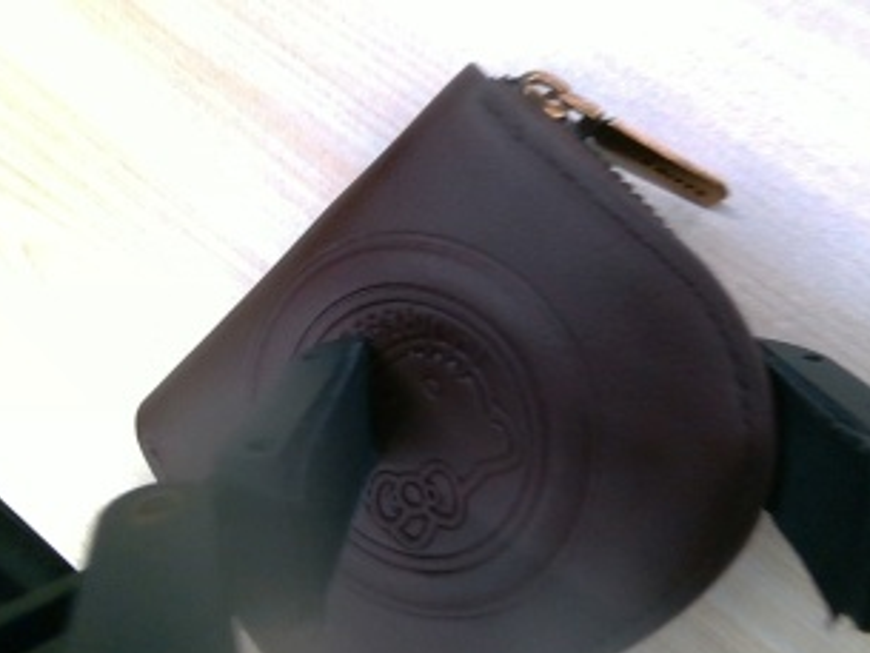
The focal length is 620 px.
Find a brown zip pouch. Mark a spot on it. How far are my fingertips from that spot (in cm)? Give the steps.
Where the fingertips would meet: at (547, 377), depth: about 11.2 cm
Brown zip pouch: at (563, 494), depth: about 9.5 cm
Ahead = object depth - fingertip depth = 9.5 - 11.2 = -1.7 cm
Right of the fingertips: about 0.1 cm
Down from the fingertips: about 1.7 cm
Total distance = sqrt(ahead^2 + right^2 + down^2) = sqrt((-1.7)^2 + 0.1^2 + 1.7^2) = 2.4 cm
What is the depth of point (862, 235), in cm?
10.3
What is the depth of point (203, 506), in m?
0.06
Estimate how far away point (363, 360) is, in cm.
8.9
